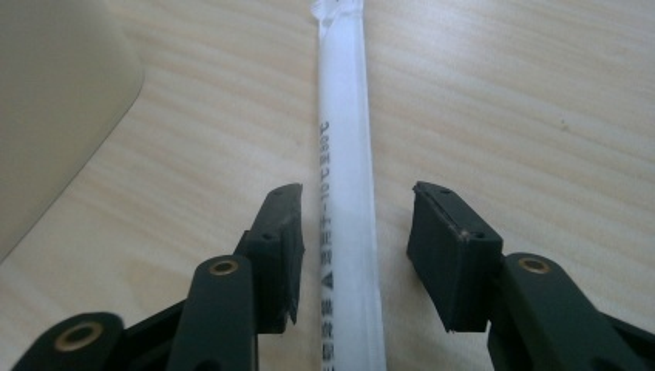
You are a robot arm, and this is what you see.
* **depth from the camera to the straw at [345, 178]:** 4 inches
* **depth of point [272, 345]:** 4 inches
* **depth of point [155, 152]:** 5 inches
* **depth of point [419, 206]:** 3 inches
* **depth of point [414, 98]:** 5 inches
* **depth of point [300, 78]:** 6 inches
